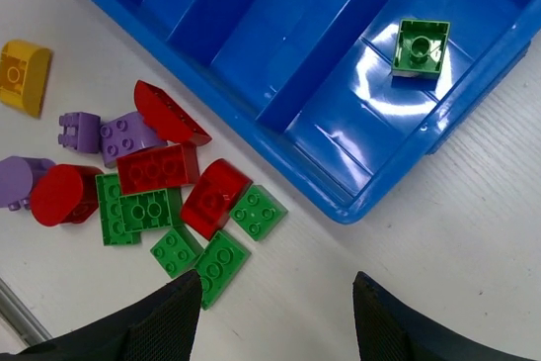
Input: Within 2.8 centimeters, is the end effector aimed at the blue tray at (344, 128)?
A. No
B. Yes
Output: A
Input: Is the gripper pointing at the green lego at (258, 211) tightly enough, meaning within 4 centimeters?
A. No
B. Yes
Output: A
Input: Where is the small square green brick at (177, 250) left-right relative to the gripper fingers, and how far?
A. left: 9.0 centimeters
B. right: 9.0 centimeters
Output: A
Input: Along the direction of approach, how far does the green lego at (258, 211) lie ahead of the tips?
A. 19.8 centimeters
B. 7.6 centimeters
C. 31.9 centimeters
D. 12.3 centimeters
Output: D
Input: If we only count the gripper's forward direction, how far is the blue tray from the fingertips?
A. 16.3 centimeters
B. 11.2 centimeters
Output: A
